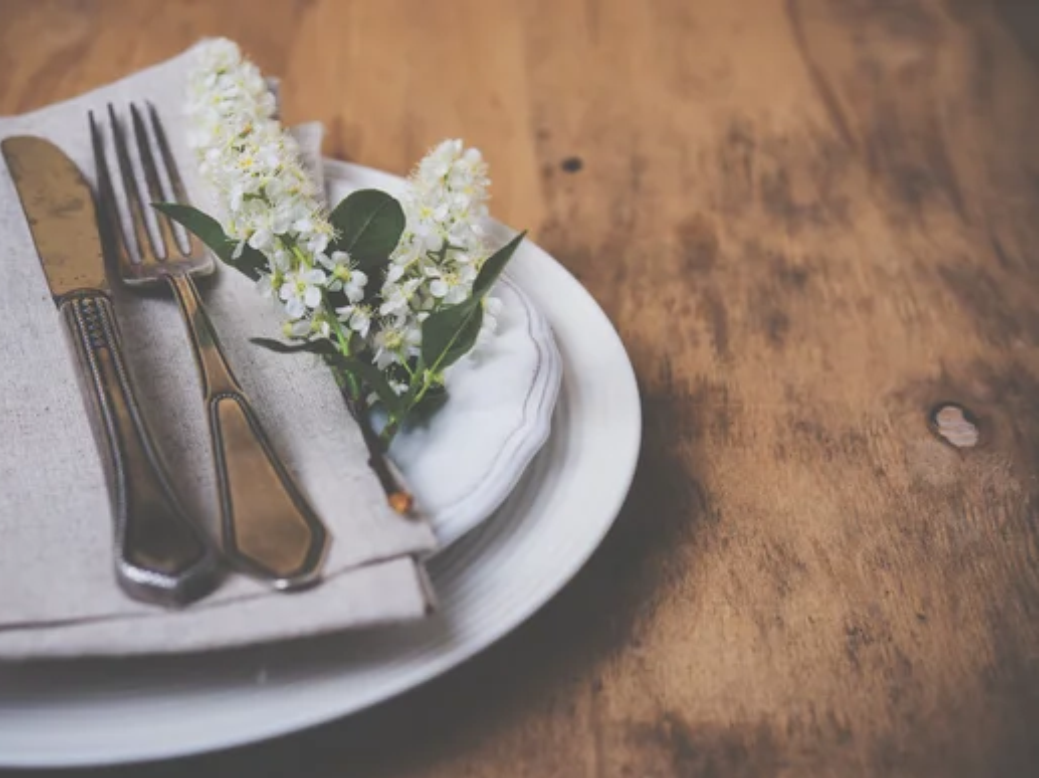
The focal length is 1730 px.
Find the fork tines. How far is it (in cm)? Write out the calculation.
Pixel: (139, 193)
Opposite edges: (113, 105), (155, 276)
Apparent size = sqrt((155 - 113)^2 + (276 - 105)^2) = 176 px
Actual size ≈ 6.0 cm
Distance = focal length * actual size / apparent size = 1730 * 6.0 / 176 = 59.0 cm
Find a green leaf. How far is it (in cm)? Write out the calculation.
Pixel: (465, 314)
Opposite edges: (429, 366), (521, 232)
Apparent size = sqrt((521 - 429)^2 + (366 - 232)^2) = 163 px
Actual size ≈ 4.8 cm
Distance = focal length * actual size / apparent size = 1730 * 4.8 / 163 = 50.9 cm
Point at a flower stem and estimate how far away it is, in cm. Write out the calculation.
Pixel: (382, 463)
Opposite edges: (356, 405), (406, 513)
Apparent size = sqrt((406 - 356)^2 + (513 - 405)^2) = 119 px
Actual size ≈ 3.4 cm
Distance = focal length * actual size / apparent size = 1730 * 3.4 / 119 = 49.4 cm
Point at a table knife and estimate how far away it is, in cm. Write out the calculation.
Pixel: (105, 382)
Opposite edges: (33, 137), (177, 604)
Apparent size = sqrt((177 - 33)^2 + (604 - 137)^2) = 489 px
Actual size ≈ 14.3 cm
Distance = focal length * actual size / apparent size = 1730 * 14.3 / 489 = 50.6 cm
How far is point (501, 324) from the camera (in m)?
0.538
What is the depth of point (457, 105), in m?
0.787
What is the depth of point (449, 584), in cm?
49.0
